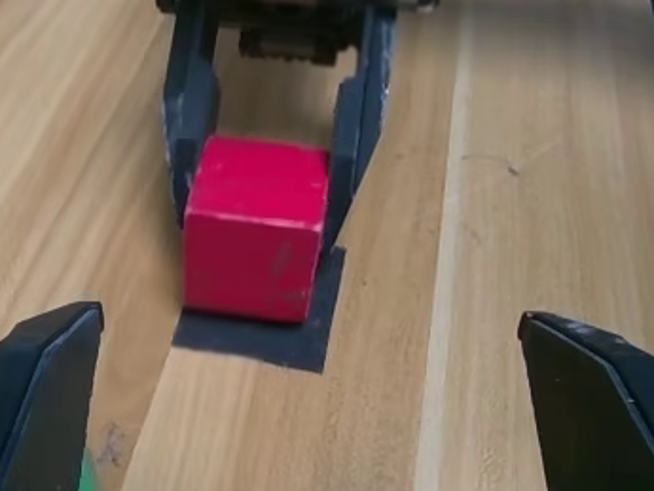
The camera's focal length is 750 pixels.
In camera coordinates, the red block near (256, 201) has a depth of 221 mm.
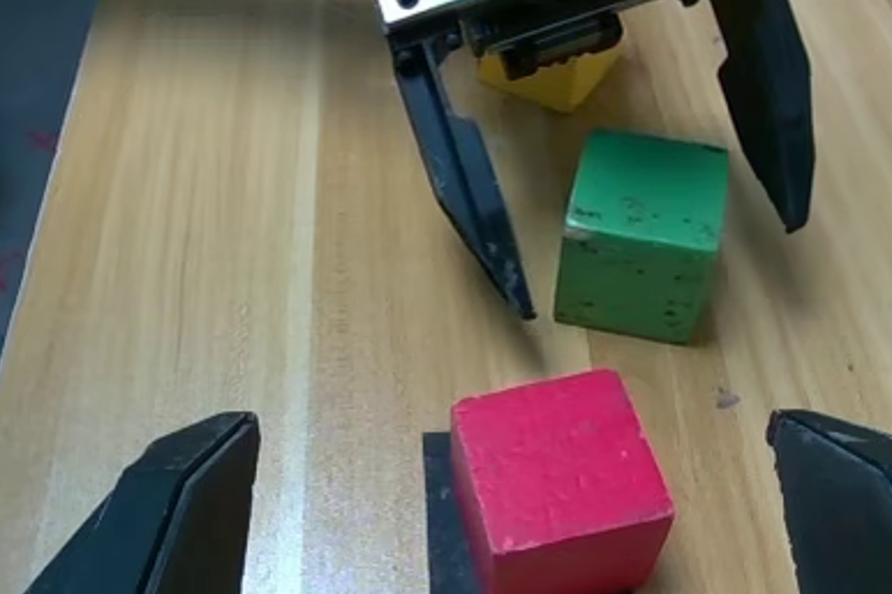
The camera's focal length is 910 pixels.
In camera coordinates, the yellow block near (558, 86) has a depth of 320 mm.
